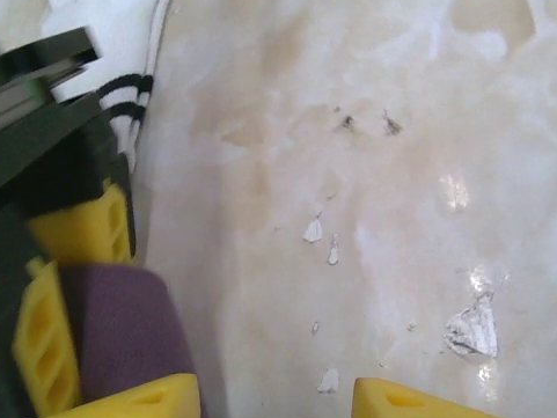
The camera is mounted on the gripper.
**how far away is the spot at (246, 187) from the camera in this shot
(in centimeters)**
~17 centimeters

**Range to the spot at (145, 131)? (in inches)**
~8 inches

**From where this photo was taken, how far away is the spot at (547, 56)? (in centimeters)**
~14 centimeters

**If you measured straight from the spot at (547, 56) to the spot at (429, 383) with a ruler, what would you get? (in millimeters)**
~104 millimeters

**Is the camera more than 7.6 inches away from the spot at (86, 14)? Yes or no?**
yes

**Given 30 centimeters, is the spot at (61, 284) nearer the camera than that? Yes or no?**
yes

